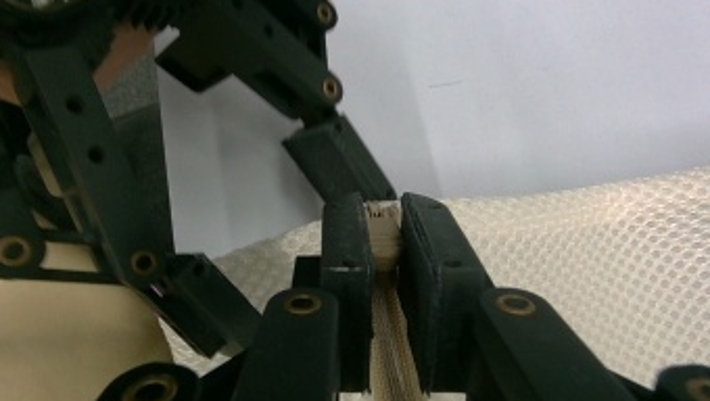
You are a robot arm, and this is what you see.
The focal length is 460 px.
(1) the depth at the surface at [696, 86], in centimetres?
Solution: Depth: 18.5 cm.
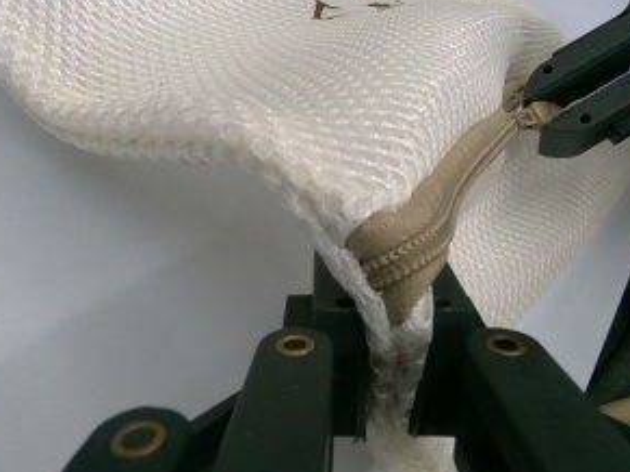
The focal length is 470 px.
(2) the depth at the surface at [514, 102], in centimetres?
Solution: Depth: 15.3 cm.
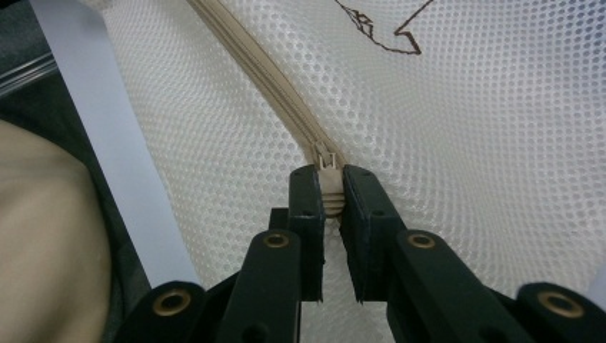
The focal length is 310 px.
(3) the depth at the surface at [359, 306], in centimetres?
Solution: Depth: 9.4 cm.
